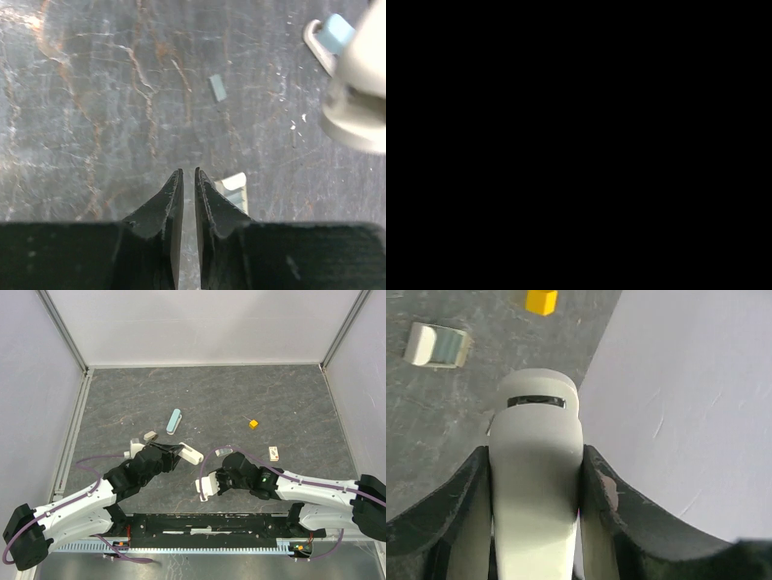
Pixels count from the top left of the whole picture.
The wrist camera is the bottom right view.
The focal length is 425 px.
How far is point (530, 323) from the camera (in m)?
0.50
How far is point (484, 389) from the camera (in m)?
0.46
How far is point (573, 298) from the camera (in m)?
0.61
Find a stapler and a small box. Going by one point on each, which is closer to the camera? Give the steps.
Stapler: at (536, 500), depth ≈ 13.5 cm
Small box: at (435, 344), depth ≈ 32.4 cm
Compare the depths: 13.5 < 32.4
Closer to the camera: stapler
